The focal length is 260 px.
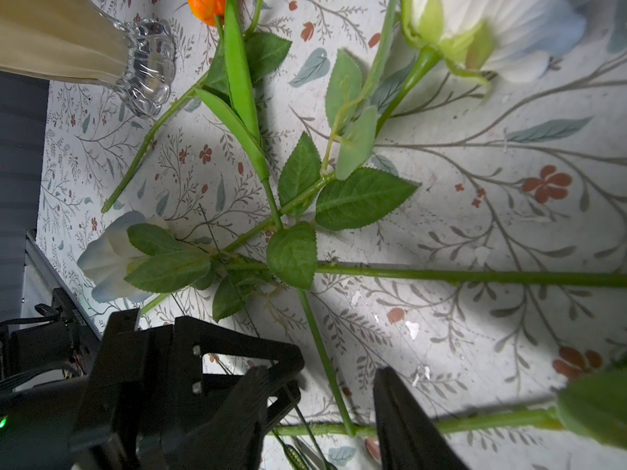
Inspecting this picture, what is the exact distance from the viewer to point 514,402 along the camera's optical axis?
12.2cm

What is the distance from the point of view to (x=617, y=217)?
0.101m

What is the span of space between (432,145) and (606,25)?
75mm

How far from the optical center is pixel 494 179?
123 millimetres

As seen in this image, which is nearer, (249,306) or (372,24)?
(372,24)

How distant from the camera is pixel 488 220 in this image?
0.126m

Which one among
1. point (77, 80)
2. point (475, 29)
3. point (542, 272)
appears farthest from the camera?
point (77, 80)

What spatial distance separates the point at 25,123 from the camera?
50.1 cm

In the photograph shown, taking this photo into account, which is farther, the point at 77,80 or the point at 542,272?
the point at 77,80

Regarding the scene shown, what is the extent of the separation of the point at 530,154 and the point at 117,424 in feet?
0.695

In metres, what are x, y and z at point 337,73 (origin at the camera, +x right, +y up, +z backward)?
(0.016, 0.096, -0.166)

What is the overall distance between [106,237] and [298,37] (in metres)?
0.216

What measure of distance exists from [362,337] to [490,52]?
147 mm

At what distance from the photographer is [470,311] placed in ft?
0.430

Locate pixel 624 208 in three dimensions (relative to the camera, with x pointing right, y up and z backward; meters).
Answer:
(0.125, 0.010, -0.100)

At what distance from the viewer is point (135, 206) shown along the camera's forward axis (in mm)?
316

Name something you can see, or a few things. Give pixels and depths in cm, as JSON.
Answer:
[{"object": "green stem", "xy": [325, 358], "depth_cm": 17.2}]

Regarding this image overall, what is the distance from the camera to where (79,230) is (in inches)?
16.22
